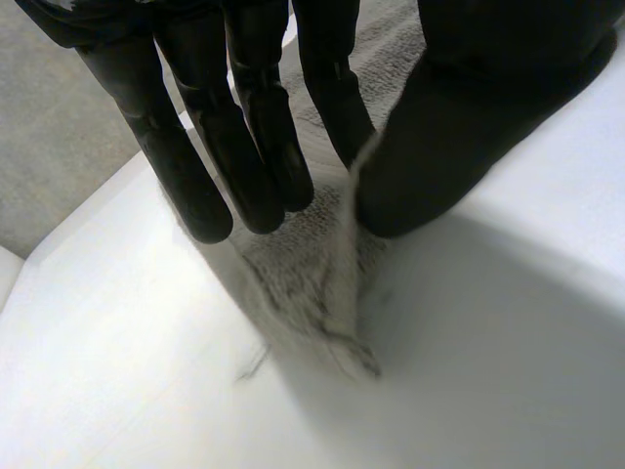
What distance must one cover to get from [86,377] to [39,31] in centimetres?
50.8

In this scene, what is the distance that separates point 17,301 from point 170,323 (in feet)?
1.081

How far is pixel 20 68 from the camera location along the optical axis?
51.8 centimetres

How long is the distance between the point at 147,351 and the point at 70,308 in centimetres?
14.8

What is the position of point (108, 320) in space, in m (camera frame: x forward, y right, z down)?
(0.280, -0.150, 0.061)

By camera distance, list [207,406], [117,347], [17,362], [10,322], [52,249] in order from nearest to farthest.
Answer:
[207,406] → [117,347] → [17,362] → [10,322] → [52,249]

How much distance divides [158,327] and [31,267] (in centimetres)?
40.1

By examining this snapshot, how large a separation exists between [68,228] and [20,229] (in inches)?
4.25

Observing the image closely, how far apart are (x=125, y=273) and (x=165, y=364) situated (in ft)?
0.420

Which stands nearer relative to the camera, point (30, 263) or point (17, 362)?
point (17, 362)

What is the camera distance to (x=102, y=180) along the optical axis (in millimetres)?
611

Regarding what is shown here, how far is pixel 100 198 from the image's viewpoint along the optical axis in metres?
0.553

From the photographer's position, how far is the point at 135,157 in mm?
599

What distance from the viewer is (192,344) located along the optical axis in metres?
0.220

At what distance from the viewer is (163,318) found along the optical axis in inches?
9.77

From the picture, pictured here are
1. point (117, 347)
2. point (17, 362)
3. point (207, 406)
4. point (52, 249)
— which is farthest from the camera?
point (52, 249)

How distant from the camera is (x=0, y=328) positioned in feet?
1.344

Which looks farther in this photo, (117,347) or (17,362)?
(17,362)

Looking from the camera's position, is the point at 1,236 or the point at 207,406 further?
the point at 1,236

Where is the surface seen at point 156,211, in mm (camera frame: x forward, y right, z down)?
(367, -150, -25)

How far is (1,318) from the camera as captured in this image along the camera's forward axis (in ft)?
1.436

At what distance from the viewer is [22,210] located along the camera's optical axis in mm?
580

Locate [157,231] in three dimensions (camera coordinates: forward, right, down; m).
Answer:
(0.333, -0.136, -0.006)
